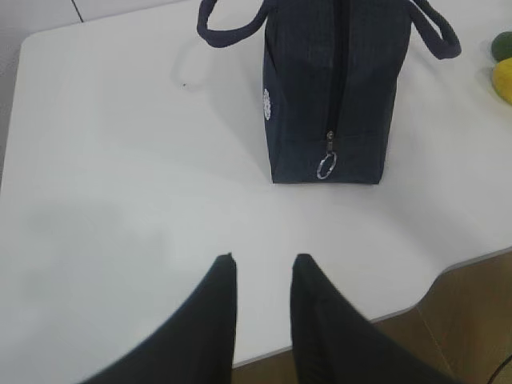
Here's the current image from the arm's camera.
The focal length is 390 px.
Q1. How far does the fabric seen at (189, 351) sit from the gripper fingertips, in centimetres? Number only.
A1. 5.2

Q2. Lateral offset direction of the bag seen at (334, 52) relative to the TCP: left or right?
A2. right

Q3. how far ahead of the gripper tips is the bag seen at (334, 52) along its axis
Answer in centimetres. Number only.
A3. 25.8

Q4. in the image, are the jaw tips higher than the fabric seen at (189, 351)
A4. yes

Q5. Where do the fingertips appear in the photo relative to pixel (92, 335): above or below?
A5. above

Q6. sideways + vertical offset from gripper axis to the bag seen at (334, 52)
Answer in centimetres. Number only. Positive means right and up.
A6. [6.4, 5.5]

